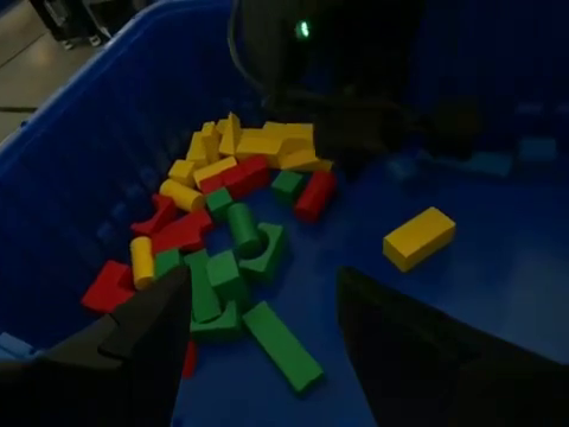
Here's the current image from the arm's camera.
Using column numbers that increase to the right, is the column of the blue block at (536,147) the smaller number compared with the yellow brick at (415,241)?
No.
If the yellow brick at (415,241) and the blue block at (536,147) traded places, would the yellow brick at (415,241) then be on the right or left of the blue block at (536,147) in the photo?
Right.
